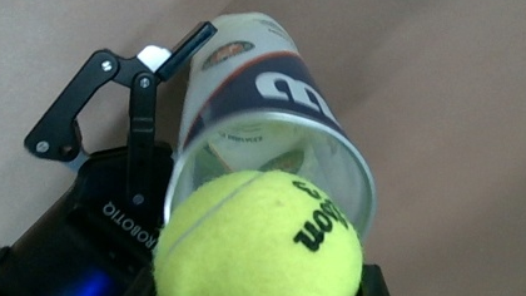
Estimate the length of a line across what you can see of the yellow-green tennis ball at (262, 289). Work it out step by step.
Actual span ≈ 5.6 cm
Endpoints: (157, 289), (357, 289)
Apparent span = 357 − 157 = 200 px
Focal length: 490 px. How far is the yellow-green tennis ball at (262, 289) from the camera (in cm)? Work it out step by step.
Distance from the camera = focal length × actual span / apparent span = 490 × 5.6 / 200 = 13.7 cm
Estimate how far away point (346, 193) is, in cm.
18.7
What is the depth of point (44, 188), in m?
0.394
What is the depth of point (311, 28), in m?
0.356
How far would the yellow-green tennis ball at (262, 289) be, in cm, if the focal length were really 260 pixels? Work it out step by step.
Distance from the camera = focal length × actual span / apparent span = 260 × 5.6 / 200 = 7.3 cm
